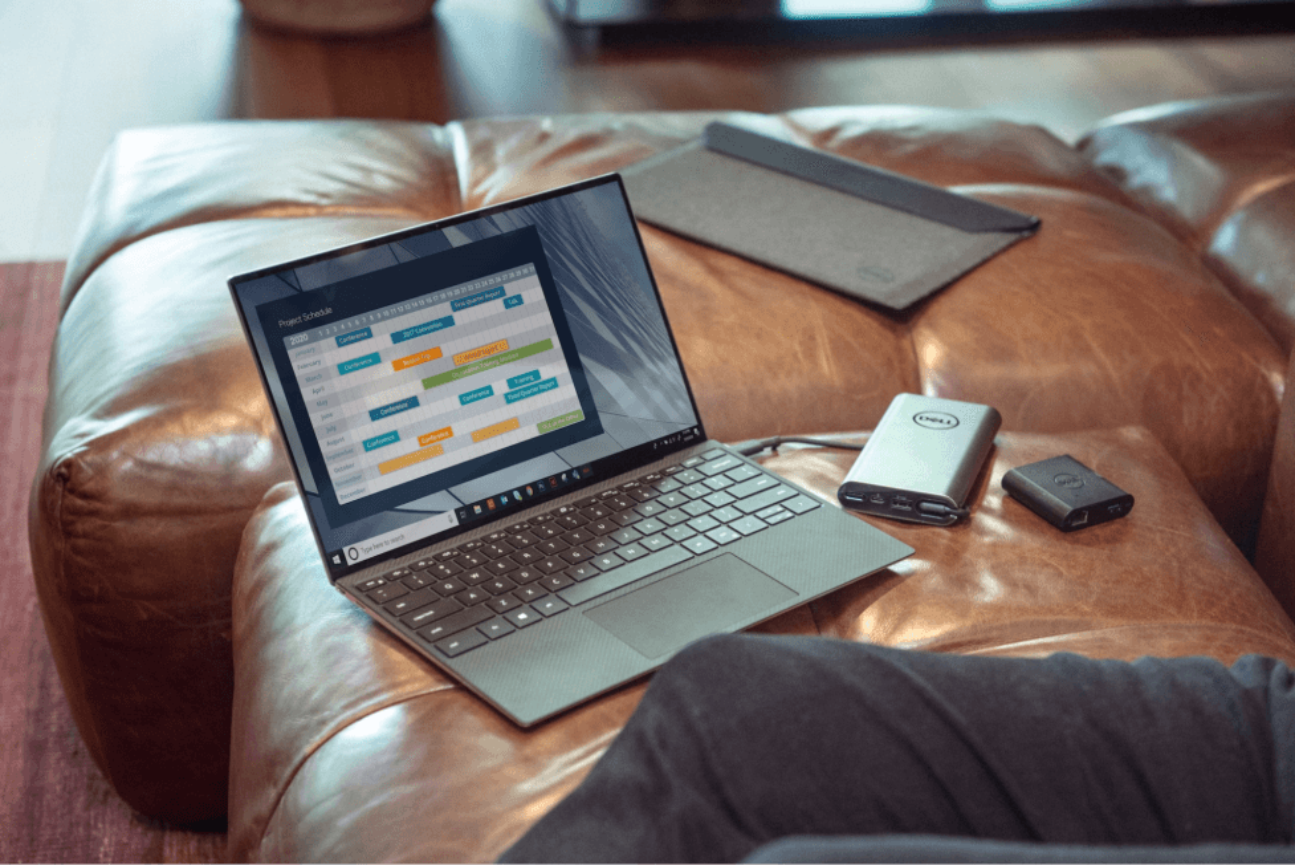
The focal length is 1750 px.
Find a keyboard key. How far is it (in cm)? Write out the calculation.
Location: (624, 575)
Edge pixels: (562, 598), (703, 539)
Span in the image = sqrt((703 - 562)^2 + (598 - 539)^2) = 153 px
True span ≈ 8.9 cm
Depth = focal length * true span / span in the image = 1750 * 8.9 / 153 = 101.8 cm
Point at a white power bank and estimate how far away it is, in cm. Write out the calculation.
Location: (921, 459)
Edge pixels: (850, 508), (996, 409)
Span in the image = sqrt((996 - 850)^2 + (508 - 409)^2) = 176 px
True span ≈ 11.3 cm
Depth = focal length * true span / span in the image = 1750 * 11.3 / 176 = 112.4 cm
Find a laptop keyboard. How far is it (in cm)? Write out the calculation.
Location: (581, 552)
Edge pixels: (386, 616), (784, 484)
Span in the image = sqrt((784 - 386)^2 + (616 - 484)^2) = 419 px
True span ≈ 24.7 cm
Depth = focal length * true span / span in the image = 1750 * 24.7 / 419 = 103.2 cm
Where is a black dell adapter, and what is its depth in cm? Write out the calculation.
Location: (1067, 494)
Edge pixels: (1004, 476), (1132, 508)
Span in the image = sqrt((1132 - 1004)^2 + (508 - 476)^2) = 132 px
True span ≈ 8.3 cm
Depth = focal length * true span / span in the image = 1750 * 8.3 / 132 = 110.0 cm
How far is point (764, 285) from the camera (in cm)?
137.9
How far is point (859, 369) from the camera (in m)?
1.313
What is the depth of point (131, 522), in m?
1.157
